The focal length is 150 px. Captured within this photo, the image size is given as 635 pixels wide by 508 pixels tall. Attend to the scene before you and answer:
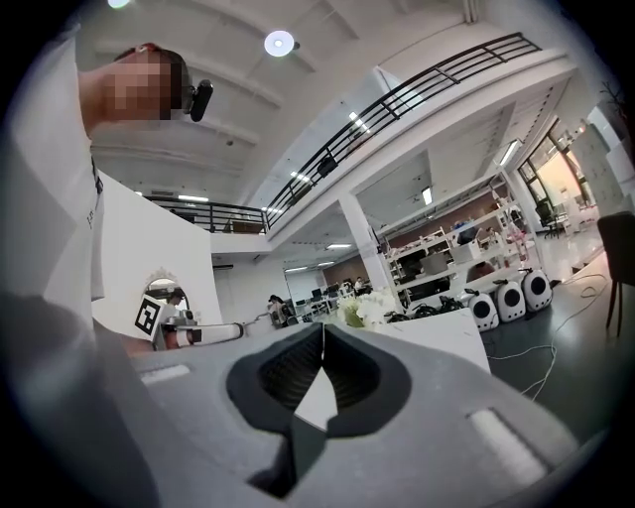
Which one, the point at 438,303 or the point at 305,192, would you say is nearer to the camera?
the point at 438,303

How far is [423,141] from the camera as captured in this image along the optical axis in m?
1.511

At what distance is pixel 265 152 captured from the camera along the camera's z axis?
419.3cm

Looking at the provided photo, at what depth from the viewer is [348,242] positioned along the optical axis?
17.424 ft

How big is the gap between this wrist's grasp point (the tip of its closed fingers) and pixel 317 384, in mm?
574

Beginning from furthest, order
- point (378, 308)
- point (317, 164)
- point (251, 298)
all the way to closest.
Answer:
1. point (251, 298)
2. point (317, 164)
3. point (378, 308)

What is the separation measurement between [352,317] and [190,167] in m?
6.654

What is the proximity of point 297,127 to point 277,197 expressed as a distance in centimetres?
201.2

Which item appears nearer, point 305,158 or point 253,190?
point 253,190

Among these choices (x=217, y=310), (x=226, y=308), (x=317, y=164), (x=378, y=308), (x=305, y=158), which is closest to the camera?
(x=378, y=308)

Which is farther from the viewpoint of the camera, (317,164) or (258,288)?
(258,288)

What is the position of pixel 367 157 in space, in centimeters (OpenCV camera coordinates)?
(69.5, -141.6, 201.0)

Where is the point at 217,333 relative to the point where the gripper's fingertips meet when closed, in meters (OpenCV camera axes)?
(-0.146, 0.070, 0.074)

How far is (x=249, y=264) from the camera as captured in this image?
14.693 feet

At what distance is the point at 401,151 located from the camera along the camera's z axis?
1716mm

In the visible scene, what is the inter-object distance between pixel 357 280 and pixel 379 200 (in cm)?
379.3

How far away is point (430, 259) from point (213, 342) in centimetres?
214.7

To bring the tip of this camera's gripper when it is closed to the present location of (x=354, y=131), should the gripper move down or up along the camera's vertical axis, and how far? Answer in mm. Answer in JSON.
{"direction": "up", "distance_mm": 2305}

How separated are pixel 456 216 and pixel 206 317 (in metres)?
7.554

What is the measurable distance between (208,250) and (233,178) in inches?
209.76

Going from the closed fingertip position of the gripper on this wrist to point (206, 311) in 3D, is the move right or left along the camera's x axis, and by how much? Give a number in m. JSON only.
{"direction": "left", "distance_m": 1.121}

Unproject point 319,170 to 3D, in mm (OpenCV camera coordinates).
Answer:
(-33, -1786, 3092)

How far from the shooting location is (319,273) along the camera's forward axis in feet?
21.364

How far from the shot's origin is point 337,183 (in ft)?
7.875

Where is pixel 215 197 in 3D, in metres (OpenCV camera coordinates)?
(-4.736, -2.383, 5.750)

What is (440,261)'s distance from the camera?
1.616m

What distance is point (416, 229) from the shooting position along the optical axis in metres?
5.722
